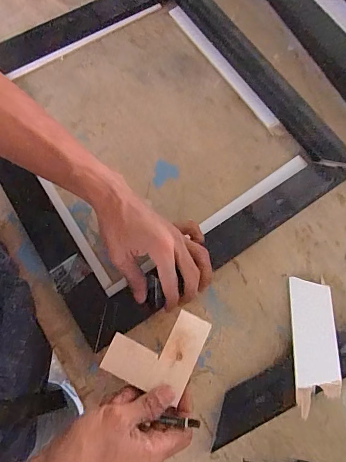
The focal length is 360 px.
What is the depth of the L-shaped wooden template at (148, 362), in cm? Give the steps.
Edge pixels: (182, 309), (143, 391)
True span ≈ 9.8 cm
Span in the image = √((182 − 143)² + (391 − 309)²) = 91 px
Distance = focal length × true span / span in the image = 360 × 9.8 / 91 = 38.8 cm
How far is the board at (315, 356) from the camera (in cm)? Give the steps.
Edge pixels: (294, 276), (305, 419)
True span ≈ 16.8 cm
Span in the image = √((305 − 294)² + (419 − 276)²) = 143 px
Distance = focal length × true span / span in the image = 360 × 16.8 / 143 = 42.3 cm
